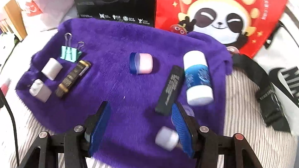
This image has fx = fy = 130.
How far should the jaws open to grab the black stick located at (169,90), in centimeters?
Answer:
2.2 cm
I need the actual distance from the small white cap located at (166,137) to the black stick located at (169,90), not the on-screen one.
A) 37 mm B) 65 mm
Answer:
B
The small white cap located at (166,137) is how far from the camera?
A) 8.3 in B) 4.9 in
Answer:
B
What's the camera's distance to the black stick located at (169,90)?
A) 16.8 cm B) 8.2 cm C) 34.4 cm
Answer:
A
